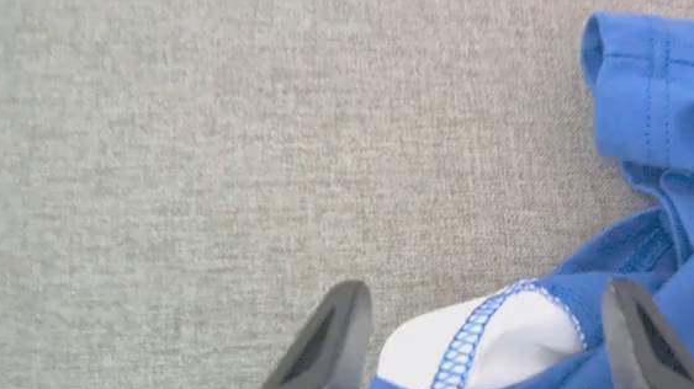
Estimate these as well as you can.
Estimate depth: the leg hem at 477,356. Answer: 12.0 cm
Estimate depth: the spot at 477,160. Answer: 16.6 cm
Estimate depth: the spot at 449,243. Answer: 16.0 cm
